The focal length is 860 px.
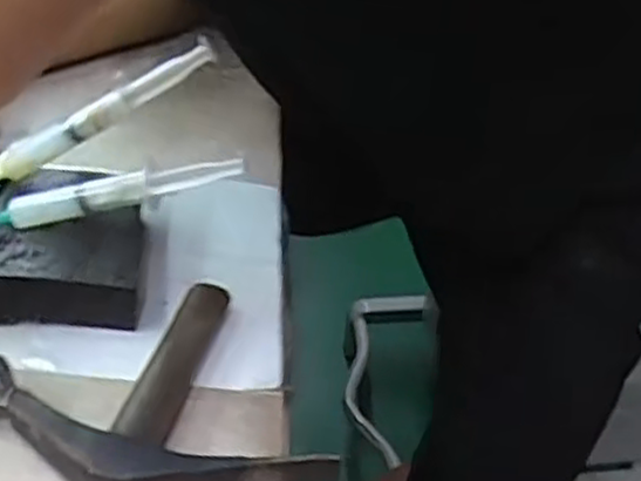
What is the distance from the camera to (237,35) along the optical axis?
519 millimetres

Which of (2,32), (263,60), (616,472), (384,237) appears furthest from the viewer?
(384,237)

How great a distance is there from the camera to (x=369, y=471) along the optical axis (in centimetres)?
118.9

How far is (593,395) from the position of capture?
78.3cm

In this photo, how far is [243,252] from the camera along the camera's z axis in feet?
1.652

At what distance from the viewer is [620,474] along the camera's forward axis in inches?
44.95

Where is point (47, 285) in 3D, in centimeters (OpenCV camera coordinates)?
(-13.7, 2.3, 42.6)

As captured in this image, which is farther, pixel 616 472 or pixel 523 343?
pixel 616 472

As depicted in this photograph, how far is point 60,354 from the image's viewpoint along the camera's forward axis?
42.9 centimetres

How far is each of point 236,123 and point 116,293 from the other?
8.73 inches

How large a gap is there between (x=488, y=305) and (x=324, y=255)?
0.576 meters

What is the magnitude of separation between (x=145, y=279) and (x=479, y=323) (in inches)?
14.79

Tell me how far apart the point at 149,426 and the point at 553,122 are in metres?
0.440

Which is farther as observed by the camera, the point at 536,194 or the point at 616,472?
the point at 616,472

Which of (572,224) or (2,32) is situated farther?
(572,224)

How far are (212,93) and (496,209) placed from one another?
0.815ft

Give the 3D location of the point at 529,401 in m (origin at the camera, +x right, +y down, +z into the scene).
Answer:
(0.190, 0.147, 0.790)

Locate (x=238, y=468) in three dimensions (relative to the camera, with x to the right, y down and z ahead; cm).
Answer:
(-3.5, 9.7, 36.5)

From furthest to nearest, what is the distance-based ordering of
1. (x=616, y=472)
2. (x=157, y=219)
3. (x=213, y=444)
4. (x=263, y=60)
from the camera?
(x=616, y=472)
(x=263, y=60)
(x=157, y=219)
(x=213, y=444)

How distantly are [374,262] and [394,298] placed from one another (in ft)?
0.258

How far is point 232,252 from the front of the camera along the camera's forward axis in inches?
19.88

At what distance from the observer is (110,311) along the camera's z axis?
17.16 inches

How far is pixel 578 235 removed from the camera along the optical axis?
0.704 m
